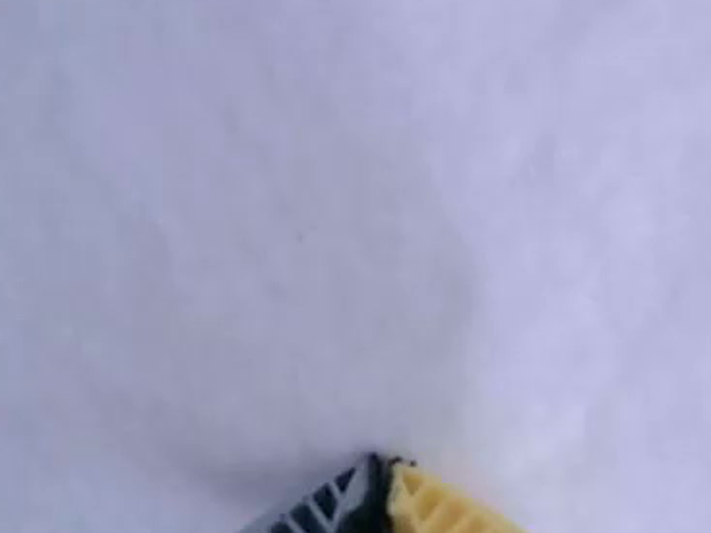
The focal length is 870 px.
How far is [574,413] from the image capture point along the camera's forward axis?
0.117 meters

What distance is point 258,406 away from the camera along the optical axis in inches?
4.74

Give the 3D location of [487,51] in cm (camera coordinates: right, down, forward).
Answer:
(1.7, -2.7, 11.2)

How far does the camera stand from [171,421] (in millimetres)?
121

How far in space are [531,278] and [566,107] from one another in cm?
2.2

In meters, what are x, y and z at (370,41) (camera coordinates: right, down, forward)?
(0.002, -0.028, 0.113)

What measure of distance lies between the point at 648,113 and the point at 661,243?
1.7 cm

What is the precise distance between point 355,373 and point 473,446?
0.019m

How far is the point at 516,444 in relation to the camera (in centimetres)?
11.8

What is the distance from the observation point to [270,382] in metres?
0.120

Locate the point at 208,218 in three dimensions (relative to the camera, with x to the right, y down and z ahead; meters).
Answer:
(-0.019, -0.006, 0.117)

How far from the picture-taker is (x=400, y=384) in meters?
0.119

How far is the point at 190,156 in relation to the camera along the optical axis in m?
0.117

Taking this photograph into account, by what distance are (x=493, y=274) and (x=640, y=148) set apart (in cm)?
2.5

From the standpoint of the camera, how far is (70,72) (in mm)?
116

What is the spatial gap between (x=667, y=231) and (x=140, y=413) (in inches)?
2.96

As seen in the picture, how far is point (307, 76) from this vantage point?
4.50 inches

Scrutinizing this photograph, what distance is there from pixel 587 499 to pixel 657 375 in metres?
0.020
